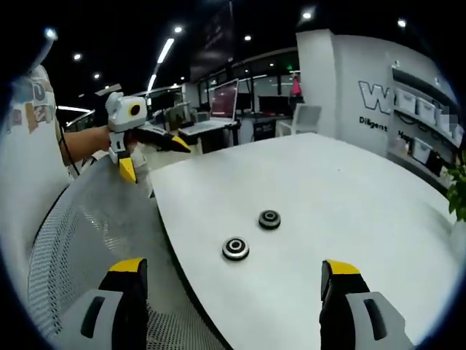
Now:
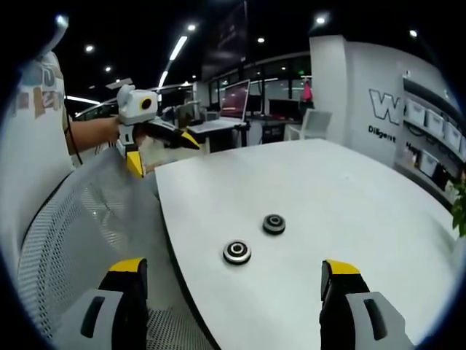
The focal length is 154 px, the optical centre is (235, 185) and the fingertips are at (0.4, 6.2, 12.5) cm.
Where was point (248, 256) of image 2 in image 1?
[246, 252]
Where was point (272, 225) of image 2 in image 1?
[268, 220]
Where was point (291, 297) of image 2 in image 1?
[290, 291]
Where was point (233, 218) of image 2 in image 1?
[229, 216]
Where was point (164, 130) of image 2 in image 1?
[155, 135]
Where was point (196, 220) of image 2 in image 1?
[194, 220]
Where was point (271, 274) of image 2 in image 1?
[270, 268]
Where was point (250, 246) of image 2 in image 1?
[248, 242]
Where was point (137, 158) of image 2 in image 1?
[130, 164]
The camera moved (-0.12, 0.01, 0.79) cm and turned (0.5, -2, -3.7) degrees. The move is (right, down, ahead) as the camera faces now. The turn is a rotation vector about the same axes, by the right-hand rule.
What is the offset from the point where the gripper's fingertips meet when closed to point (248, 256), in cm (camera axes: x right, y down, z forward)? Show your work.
In image 1: (246, 252)
Lens distortion: small
With the camera's turn undone = (246, 252) rotated by (-0.5, 2, 3.7) degrees = (247, 255)
Disparity in x = 247 - 248 = -1 px, too small to triangulate
Estimated depth ≈ 21.3 cm
Right of the camera ≈ 1.9 cm
Down from the camera ≈ 10.6 cm
From the fingertips = (right, down, depth) - fingertips = (1.9, 10.6, 21.3) - (0.4, 6.2, 12.5) = (1.5, 4.4, 8.8) cm
If I closed now, would that point be between the fingertips? no
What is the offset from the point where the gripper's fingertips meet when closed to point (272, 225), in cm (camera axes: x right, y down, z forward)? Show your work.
In image 1: (268, 220)
Lens distortion: small
With the camera's turn undone = (268, 220) rotated by (-0.5, 2, 3.7) degrees = (271, 224)
Disparity in x = 271 - 272 = -1 px, too small to triangulate
Estimated depth ≈ 26.7 cm
Right of the camera ≈ 6.8 cm
Down from the camera ≈ 7.3 cm
From the fingertips = (right, down, depth) - fingertips = (6.8, 7.3, 26.7) - (0.4, 6.2, 12.5) = (6.4, 1.1, 14.2) cm
If I closed now, would that point be between the fingertips? no
